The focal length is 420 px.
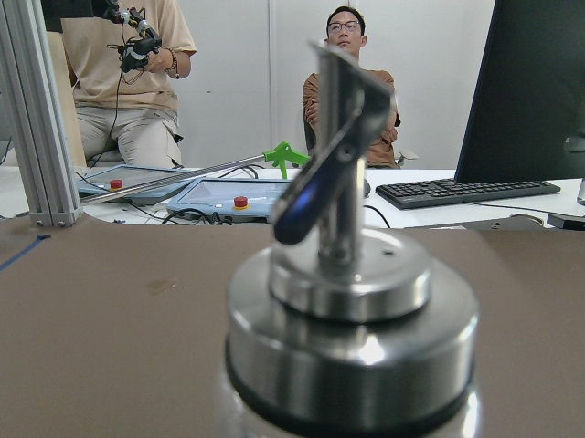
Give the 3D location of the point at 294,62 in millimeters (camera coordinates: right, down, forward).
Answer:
(6, -854, 2324)

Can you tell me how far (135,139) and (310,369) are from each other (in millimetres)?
1514

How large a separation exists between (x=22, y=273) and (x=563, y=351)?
0.571m

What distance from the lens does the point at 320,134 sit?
15.5 centimetres

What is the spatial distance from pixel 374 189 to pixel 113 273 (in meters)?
0.751

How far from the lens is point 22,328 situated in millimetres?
399

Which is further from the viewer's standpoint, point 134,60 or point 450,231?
point 134,60

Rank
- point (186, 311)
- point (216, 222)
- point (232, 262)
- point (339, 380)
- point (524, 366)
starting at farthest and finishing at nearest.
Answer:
point (216, 222) → point (232, 262) → point (186, 311) → point (524, 366) → point (339, 380)

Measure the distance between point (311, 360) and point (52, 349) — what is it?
327mm

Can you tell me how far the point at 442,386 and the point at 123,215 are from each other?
90.0 cm

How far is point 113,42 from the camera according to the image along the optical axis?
62.31 inches

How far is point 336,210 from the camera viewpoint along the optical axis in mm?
159

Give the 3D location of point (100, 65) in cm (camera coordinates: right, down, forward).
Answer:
(-73.0, -57.6, 159.2)

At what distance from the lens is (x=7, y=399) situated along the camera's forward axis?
31.8 centimetres

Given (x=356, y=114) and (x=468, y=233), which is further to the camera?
(x=468, y=233)

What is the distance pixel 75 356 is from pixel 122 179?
811mm

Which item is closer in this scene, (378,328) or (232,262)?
(378,328)

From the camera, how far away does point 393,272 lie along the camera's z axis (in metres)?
0.155

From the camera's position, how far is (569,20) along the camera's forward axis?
23.86 inches

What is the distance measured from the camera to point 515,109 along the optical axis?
646mm

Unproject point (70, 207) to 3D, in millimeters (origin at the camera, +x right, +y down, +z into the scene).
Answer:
(-316, -14, 599)

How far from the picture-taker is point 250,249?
1.816 ft

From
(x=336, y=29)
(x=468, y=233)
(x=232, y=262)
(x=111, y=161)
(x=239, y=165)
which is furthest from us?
(x=336, y=29)
